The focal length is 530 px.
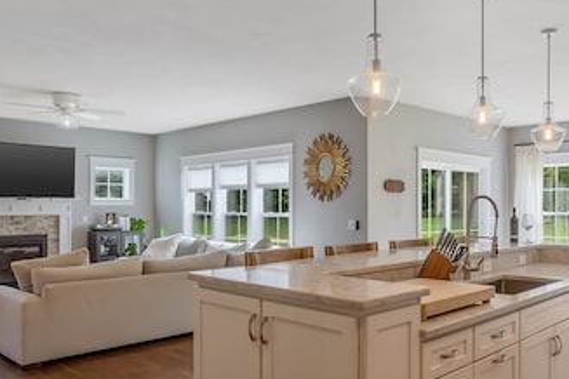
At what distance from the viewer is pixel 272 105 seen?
7199mm

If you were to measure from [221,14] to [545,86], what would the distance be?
356 cm

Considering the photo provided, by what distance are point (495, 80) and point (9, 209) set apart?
7.34m

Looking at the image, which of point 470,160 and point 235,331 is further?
point 470,160

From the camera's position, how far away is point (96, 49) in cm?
499

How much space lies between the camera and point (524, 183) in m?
8.00

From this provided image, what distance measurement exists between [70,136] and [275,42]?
5.98m

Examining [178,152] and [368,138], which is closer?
[368,138]

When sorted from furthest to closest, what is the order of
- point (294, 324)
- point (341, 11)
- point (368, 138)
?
point (368, 138), point (341, 11), point (294, 324)

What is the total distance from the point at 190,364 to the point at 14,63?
3.25 meters

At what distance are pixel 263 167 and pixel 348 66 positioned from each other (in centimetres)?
304

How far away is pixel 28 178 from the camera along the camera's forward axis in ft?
29.0

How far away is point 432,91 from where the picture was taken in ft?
19.6

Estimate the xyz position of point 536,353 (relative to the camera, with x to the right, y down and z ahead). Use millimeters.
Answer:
(1284, 840, 2462)

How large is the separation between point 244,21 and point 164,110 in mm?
3983

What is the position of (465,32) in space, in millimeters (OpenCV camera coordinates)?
(1394, -1206, 3939)

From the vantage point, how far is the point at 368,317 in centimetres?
167

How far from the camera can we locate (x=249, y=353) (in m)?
2.11

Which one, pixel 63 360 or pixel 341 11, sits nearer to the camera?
pixel 341 11

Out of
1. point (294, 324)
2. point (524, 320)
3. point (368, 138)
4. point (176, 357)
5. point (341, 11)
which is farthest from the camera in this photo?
point (368, 138)

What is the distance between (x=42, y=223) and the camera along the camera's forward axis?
916 centimetres

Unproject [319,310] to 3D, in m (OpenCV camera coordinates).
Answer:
(0.13, 0.42, 1.81)

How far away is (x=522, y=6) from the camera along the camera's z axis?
3.36 m
